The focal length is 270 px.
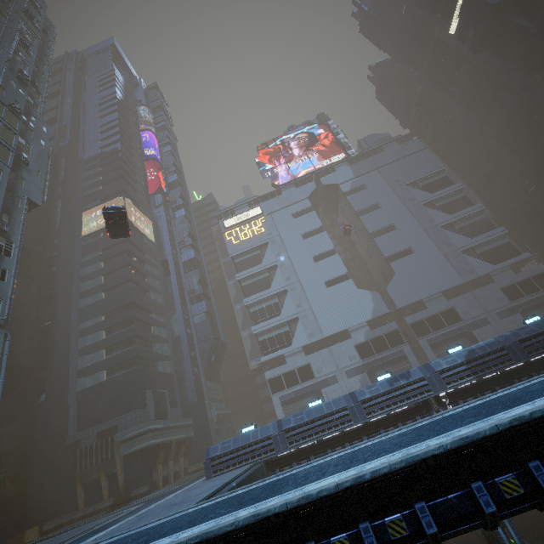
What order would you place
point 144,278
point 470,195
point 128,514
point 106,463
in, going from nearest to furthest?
point 128,514 → point 106,463 → point 144,278 → point 470,195

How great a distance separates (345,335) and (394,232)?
73.3ft

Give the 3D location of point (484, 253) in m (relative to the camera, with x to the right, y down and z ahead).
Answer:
(37.79, -3.26, 48.47)

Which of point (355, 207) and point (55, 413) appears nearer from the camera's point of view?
point (55, 413)

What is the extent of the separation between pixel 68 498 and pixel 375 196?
217ft

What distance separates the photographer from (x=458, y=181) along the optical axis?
2307 inches

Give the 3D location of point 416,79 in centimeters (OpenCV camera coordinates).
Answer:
(3547, -4711, 6656)

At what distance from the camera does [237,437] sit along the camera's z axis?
69.2 feet

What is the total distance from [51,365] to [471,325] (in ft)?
198

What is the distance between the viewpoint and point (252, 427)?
2208cm

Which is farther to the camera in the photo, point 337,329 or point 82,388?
point 337,329

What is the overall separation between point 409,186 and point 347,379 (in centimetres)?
4173

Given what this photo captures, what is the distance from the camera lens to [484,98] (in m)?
51.1

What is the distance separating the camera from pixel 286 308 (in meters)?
51.5

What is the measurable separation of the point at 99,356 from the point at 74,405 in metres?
5.99

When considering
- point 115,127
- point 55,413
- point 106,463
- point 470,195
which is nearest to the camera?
point 106,463

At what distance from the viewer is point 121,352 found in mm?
36562

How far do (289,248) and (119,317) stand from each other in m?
33.3

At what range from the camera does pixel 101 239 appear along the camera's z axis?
45812 mm

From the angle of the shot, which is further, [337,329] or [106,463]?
[337,329]

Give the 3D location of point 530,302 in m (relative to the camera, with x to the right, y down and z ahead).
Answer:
(41.16, 4.80, 43.25)

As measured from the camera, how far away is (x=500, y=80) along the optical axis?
4762 centimetres

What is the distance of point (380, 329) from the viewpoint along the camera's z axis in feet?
151
